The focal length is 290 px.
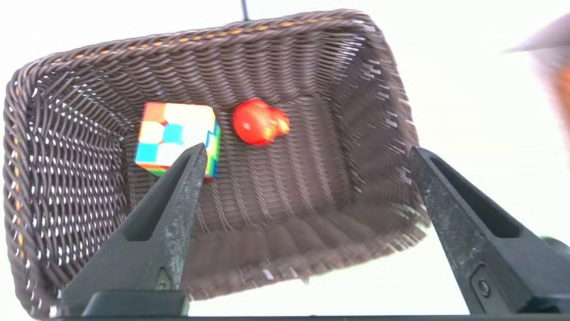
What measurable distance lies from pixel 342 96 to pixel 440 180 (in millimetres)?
206

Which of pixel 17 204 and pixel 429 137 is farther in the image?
pixel 429 137

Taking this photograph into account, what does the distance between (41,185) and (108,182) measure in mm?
72

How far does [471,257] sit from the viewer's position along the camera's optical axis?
81 millimetres

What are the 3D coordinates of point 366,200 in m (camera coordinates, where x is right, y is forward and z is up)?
(0.079, 0.277, -0.037)

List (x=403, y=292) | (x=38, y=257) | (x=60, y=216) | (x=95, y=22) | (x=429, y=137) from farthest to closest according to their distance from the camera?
(x=95, y=22)
(x=429, y=137)
(x=403, y=292)
(x=60, y=216)
(x=38, y=257)

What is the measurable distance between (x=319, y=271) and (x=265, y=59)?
0.592ft

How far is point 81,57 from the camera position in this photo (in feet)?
0.712

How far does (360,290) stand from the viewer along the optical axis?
0.937 feet

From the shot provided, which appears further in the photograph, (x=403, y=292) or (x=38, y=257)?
(x=403, y=292)

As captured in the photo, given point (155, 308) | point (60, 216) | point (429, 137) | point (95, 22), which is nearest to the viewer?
point (155, 308)

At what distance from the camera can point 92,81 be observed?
0.237 meters

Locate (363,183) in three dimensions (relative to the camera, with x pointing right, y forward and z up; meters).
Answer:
(0.077, 0.282, -0.021)

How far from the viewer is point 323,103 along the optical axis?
1.039ft

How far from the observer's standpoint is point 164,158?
23.9 cm

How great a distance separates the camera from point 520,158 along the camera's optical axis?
323 millimetres

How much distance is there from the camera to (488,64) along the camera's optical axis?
35.3 cm

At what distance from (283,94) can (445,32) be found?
0.232 metres

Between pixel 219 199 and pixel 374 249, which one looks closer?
pixel 374 249

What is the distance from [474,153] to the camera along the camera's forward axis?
32.4cm

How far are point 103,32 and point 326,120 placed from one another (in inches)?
11.72

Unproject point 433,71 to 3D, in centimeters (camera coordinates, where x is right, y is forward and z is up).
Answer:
(18.3, 35.0, 11.2)
